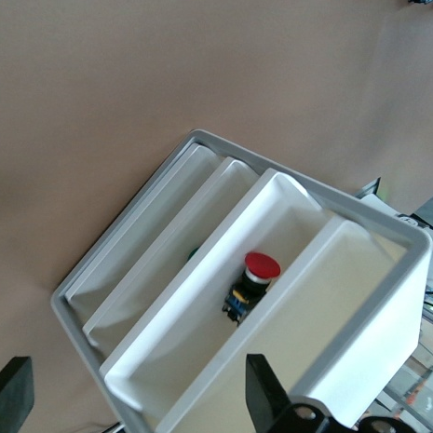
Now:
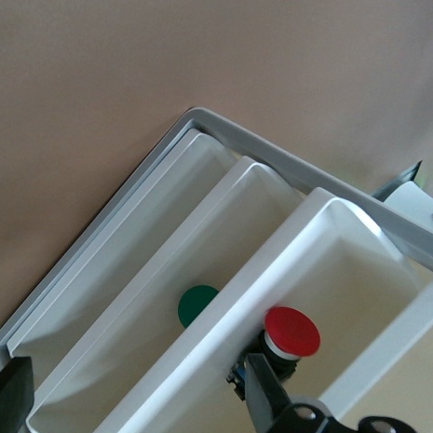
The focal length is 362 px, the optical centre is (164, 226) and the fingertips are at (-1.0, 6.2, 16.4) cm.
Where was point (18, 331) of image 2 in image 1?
[72, 285]
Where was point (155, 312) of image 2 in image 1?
[171, 267]
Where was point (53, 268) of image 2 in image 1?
[96, 242]
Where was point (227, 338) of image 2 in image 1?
[214, 276]
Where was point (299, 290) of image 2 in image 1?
[266, 242]
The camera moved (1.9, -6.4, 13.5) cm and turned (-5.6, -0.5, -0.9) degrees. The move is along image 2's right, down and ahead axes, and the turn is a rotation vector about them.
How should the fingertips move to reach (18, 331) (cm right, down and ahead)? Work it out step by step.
Same point in image 1: (72, 285)
Lens distortion: small
With the camera's turn undone = (72, 285) rotated by (5.6, 0.5, 0.9) degrees = (76, 248)
Disparity in y = 248 - 331 = -83 px
Pixels from centre = 248 - 226 = 22 px
Depth = (focal length · move down - pixels from centre · move ahead) / disparity = (362 · (-6.4) - 22 · 13.5) / (-83) = (-2316.8 - 297) / (-83) = -2613.8 / (-83) = 31.5 cm
Right of the camera = (x - centre x) · depth / focal length = (18 - 164) · 31.5 / 362 = -12.7 cm
Down from the camera = (y - centre y) · depth / focal length = (331 - 226) · 31.5 / 362 = 9.1 cm
From the fingertips = (right, down, depth) - fingertips = (-12.7, 9.1, 31.5) - (-1.0, 6.2, 16.4) = (-11.7, 2.9, 15.1) cm
Between the fingers? no
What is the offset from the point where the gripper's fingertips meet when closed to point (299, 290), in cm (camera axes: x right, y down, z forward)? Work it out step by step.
Same point in image 1: (266, 242)
Lens distortion: small
With the camera's turn undone = (266, 242) rotated by (5.6, 0.5, 0.9) degrees = (269, 208)
Disparity in y = 208 - 290 = -82 px
Pixels from centre = 208 - 226 = -18 px
Depth = (focal length · move down - pixels from centre · move ahead) / disparity = (362 · (-6.4) - (-18) · 13.5) / (-82) = (-2316.8 - (-243)) / (-82) = -2073.8 / (-82) = 25.3 cm
Right of the camera = (x - centre x) · depth / focal length = (299 - 164) · 25.3 / 362 = 9.4 cm
Down from the camera = (y - centre y) · depth / focal length = (290 - 226) · 25.3 / 362 = 4.5 cm
From the fingertips = (right, down, depth) - fingertips = (9.4, 4.5, 25.3) - (-1.0, 6.2, 16.4) = (10.4, -1.7, 8.9) cm
Between the fingers? no
